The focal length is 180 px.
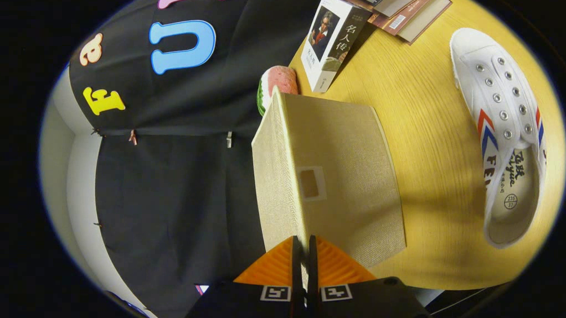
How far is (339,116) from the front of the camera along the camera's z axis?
0.770 ft

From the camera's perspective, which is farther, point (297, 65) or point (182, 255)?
point (182, 255)

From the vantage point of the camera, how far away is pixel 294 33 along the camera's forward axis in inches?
22.31

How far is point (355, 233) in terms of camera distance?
0.592 feet

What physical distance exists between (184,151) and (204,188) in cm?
31.0

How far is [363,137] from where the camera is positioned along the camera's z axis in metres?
0.238

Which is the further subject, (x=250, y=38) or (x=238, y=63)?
(x=238, y=63)

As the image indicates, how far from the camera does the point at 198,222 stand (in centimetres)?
93.5

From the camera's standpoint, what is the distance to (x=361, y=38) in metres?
0.279

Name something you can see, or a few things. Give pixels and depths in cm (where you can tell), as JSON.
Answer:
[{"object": "yellow wooden table", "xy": [428, 140], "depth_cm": 18.5}, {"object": "book", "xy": [332, 40], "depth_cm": 27.2}, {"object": "black booth cloth", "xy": [168, 178], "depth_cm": 99.0}, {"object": "beige fabric storage box", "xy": [345, 178], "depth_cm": 20.1}, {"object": "lid", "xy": [279, 178]}, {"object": "watermelon-slice toy", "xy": [278, 82]}]

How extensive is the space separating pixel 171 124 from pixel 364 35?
46.40 inches

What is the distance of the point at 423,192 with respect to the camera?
0.635 feet

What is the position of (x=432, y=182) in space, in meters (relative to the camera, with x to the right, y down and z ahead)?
(0.197, 0.035, 0.179)

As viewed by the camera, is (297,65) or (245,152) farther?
(245,152)

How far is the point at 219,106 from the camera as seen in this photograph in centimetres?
98.3

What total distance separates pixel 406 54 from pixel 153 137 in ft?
4.562

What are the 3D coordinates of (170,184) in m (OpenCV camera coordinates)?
(-0.713, 0.178, 0.980)

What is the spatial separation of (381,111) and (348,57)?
0.619 ft
